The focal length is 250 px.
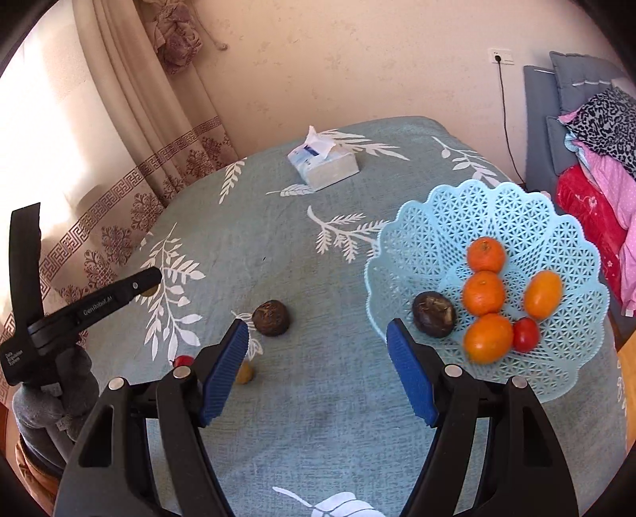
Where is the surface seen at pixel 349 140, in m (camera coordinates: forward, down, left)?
(0.499, -0.269, -0.076)

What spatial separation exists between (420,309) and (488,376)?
79mm

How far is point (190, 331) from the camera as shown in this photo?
28.0 centimetres

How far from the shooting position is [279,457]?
5.77 inches

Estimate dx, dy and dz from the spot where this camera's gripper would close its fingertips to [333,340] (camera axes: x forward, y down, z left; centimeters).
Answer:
(8.5, 3.6, -1.5)

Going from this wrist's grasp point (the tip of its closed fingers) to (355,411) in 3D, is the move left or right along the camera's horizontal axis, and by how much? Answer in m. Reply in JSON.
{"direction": "right", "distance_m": 0.030}

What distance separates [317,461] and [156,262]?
46.1 cm

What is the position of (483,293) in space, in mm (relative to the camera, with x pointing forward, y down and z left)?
(156, 25, -130)

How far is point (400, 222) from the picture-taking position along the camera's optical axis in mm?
219

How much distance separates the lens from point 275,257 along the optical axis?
1.059ft

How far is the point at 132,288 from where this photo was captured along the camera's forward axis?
0.16 metres

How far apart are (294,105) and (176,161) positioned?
60.8cm

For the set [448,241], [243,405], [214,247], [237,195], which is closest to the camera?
[243,405]

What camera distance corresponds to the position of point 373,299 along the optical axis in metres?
0.18

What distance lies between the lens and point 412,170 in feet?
1.17

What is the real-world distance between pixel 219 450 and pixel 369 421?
0.14 m

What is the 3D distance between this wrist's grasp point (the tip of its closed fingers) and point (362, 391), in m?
0.09

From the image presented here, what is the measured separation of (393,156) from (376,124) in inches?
6.60

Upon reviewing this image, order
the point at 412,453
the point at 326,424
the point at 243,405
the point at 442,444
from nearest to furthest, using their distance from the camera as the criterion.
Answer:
the point at 442,444, the point at 412,453, the point at 326,424, the point at 243,405

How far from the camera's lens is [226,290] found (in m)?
0.31

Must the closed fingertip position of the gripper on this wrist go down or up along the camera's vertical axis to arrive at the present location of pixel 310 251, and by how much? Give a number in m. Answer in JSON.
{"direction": "up", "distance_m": 0.048}

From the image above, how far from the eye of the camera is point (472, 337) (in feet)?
0.48

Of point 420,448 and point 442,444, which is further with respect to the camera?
point 420,448

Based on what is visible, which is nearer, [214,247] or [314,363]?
[314,363]

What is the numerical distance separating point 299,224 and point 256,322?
169 mm

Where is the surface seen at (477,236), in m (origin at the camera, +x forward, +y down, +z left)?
(0.215, -0.026, -0.169)

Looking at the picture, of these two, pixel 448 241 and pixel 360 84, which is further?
pixel 360 84
